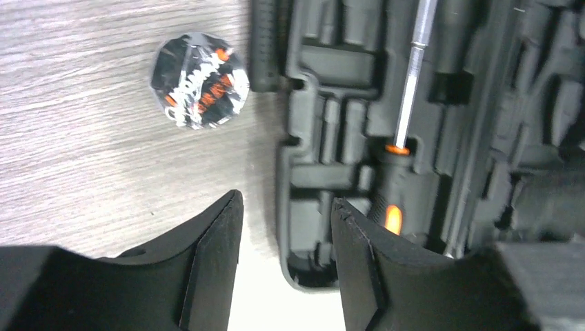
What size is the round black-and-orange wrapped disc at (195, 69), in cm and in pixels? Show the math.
True size ≈ 5.1 cm
Edge pixels: (178, 37), (224, 123)
Apparent size = sqrt((224 - 178)^2 + (123 - 37)^2) = 98 px
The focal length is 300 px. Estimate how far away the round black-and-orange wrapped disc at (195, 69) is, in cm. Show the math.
Distance from the camera = focal length * true size / apparent size = 300 * 5.1 / 98 = 15.6 cm
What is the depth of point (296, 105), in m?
0.171
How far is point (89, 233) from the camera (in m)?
0.187
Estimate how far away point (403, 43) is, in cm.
19.1
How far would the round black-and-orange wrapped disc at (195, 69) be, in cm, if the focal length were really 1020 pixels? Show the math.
Distance from the camera = focal length * true size / apparent size = 1020 * 5.1 / 98 = 53.1 cm
